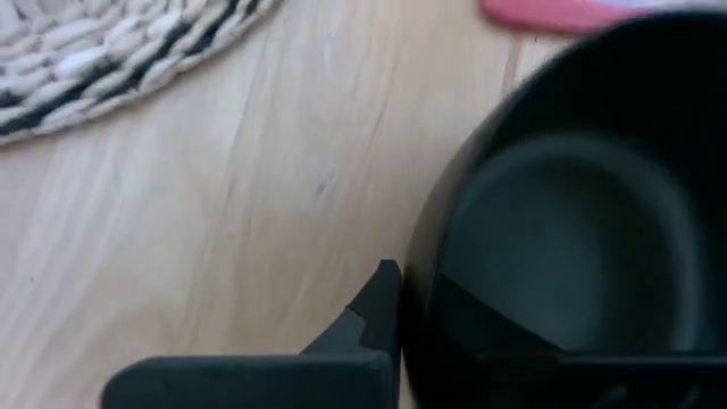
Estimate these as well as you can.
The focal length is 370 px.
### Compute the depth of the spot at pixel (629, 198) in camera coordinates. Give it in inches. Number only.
5.5

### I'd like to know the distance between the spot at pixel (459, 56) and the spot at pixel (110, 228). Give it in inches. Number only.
5.4

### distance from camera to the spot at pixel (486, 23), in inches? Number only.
6.0

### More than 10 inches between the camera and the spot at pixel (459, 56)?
no

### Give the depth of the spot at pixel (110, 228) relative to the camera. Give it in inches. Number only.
4.2

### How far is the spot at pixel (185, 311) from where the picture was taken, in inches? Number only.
4.4

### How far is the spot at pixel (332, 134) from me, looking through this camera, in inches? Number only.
5.1

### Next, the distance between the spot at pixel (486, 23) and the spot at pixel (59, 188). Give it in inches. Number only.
6.4

